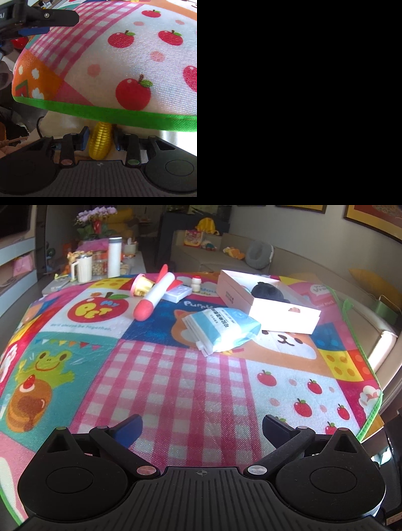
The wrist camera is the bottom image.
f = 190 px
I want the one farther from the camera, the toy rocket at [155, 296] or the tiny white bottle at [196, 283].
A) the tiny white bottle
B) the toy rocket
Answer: A
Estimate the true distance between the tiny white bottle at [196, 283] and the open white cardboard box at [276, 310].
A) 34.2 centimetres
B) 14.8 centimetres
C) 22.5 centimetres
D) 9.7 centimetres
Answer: C
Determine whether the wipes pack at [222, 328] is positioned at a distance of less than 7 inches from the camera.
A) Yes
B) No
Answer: B
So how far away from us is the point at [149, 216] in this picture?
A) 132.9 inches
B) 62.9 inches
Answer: A
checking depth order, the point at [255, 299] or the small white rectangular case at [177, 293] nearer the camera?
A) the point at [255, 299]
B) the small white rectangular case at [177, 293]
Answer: A
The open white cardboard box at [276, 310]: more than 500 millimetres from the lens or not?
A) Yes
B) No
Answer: B
